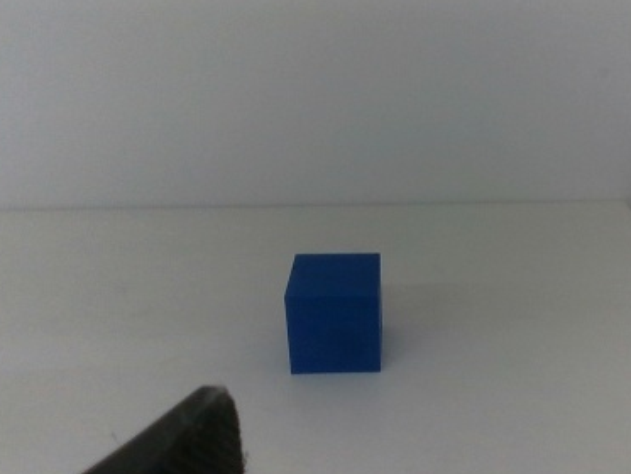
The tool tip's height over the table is 6.5 inches.
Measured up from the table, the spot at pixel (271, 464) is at 0.0 inches.
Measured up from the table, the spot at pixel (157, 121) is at 2.9 inches.
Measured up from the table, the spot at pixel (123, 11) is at 6.3 inches.
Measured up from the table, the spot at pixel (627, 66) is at 4.5 inches.
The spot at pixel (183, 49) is 5.2 inches above the table.
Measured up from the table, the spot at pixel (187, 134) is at 2.5 inches.
